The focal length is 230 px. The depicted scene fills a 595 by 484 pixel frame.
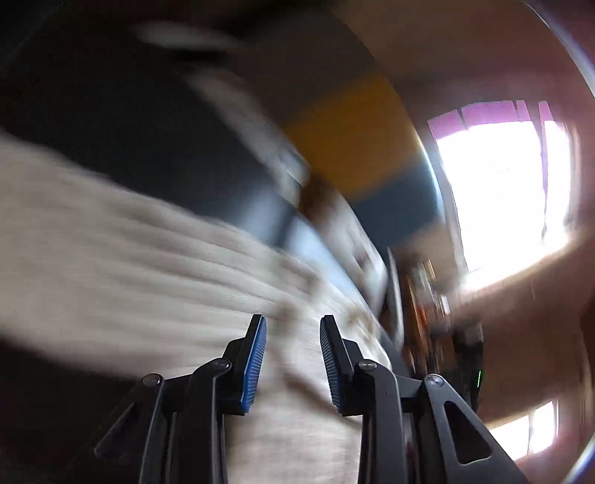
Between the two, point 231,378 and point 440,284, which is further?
point 440,284

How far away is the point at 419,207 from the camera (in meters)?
0.965

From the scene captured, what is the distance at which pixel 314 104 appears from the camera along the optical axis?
0.676 m

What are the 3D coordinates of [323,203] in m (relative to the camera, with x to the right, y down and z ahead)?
(0.107, -0.192, 0.809)

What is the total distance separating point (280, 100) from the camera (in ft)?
2.184

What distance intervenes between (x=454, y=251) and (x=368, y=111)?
131.4cm

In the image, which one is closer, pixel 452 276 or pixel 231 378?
pixel 231 378

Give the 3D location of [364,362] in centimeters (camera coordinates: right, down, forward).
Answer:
(2.8, 4.1, 8.0)

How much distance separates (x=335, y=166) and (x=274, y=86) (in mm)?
384

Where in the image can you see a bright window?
(501, 194)

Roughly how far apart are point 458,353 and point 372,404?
3059mm

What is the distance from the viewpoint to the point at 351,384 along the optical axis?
74 mm

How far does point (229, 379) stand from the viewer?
7.3 cm

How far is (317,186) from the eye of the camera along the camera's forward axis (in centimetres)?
86.6

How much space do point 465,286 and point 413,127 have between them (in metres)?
1.387

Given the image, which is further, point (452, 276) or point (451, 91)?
point (452, 276)

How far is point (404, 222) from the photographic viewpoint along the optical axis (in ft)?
3.313

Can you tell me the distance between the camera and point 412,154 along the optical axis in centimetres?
79.9
